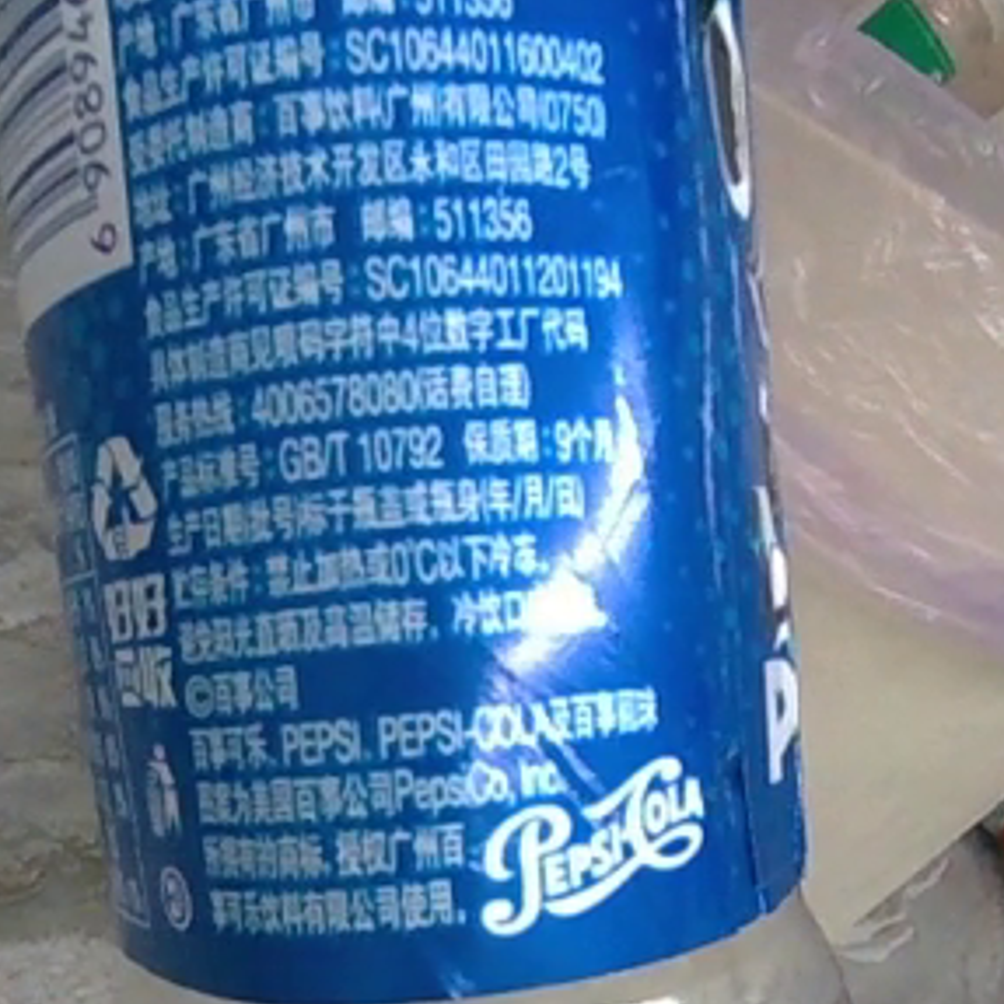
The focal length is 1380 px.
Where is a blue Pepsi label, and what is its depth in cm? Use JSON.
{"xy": [376, 155], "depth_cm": 7.0}
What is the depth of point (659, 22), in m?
0.076
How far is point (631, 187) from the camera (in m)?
0.074
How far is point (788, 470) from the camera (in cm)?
21.5
